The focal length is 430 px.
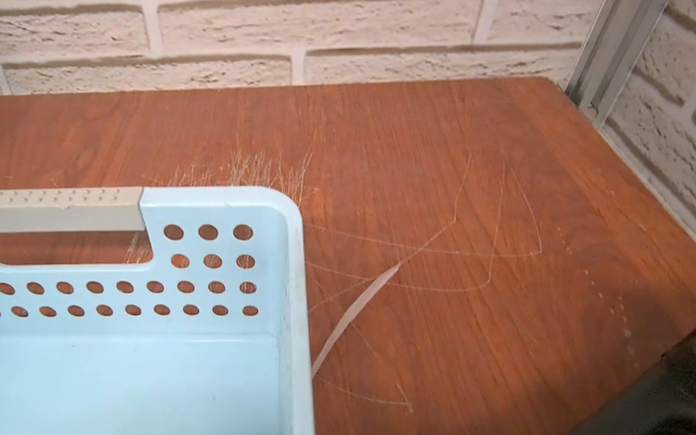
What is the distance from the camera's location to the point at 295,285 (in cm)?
14.3

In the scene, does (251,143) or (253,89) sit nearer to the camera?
(251,143)

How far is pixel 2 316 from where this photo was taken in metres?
0.18

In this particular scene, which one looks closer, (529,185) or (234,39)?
(529,185)

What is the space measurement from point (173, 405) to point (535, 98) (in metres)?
0.38

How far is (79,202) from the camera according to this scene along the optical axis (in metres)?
0.16

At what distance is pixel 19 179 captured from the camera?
0.948ft

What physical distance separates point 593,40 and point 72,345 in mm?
488

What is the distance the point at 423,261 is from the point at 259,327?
110mm

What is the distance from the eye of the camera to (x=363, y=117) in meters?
0.38

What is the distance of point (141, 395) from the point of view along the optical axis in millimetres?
182

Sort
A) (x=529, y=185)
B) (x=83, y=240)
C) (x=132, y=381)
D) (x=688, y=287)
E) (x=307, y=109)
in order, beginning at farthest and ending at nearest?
(x=307, y=109), (x=529, y=185), (x=688, y=287), (x=83, y=240), (x=132, y=381)

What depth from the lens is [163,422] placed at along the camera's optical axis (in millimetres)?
175

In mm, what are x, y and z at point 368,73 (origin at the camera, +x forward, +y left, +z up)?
(443, -14, 128)

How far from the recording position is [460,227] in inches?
11.58

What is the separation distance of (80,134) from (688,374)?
398 millimetres

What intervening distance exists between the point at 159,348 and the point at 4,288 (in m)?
0.08

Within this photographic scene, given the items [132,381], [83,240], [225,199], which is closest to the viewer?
[225,199]

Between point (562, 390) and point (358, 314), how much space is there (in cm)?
9.9

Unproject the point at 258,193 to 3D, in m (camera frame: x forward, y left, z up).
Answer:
(0.168, 0.037, 0.009)

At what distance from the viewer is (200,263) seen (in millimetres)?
178

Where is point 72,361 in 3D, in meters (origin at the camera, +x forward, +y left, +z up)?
(0.189, 0.140, -0.068)

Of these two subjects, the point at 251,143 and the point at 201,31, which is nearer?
the point at 251,143
